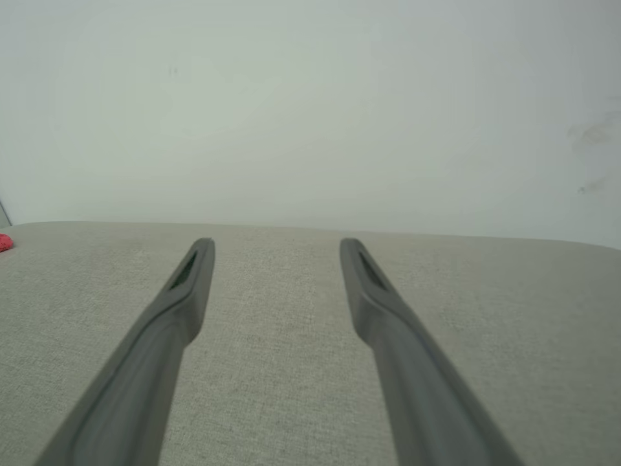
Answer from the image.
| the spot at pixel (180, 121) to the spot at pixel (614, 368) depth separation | 36 cm |
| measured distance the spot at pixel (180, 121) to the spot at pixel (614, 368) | 71 cm |
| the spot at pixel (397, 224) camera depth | 65 cm |
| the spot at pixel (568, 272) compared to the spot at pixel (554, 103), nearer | the spot at pixel (568, 272) |
